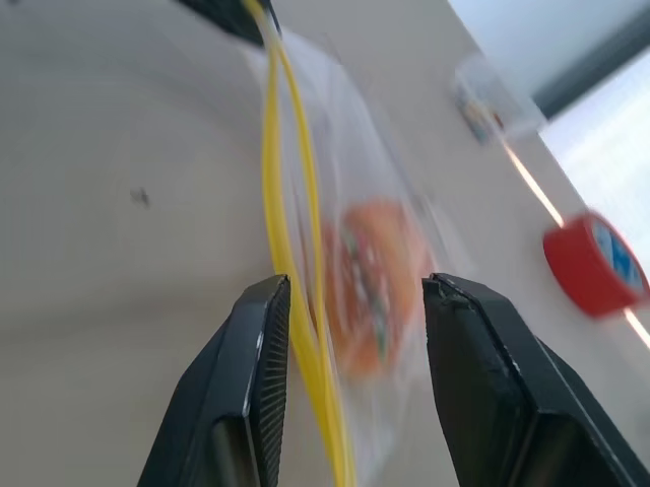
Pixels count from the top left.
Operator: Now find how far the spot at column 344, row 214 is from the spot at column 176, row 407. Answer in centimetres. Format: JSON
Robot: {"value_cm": 17.5}
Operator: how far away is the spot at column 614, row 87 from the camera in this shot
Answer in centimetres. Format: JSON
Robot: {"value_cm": 75.9}
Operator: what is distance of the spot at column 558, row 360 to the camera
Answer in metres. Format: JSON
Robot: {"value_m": 0.062}
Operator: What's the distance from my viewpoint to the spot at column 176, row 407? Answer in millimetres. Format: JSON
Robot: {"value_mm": 60}
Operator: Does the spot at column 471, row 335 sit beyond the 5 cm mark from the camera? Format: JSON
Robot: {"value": true}
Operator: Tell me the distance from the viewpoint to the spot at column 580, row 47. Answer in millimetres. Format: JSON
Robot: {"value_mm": 791}
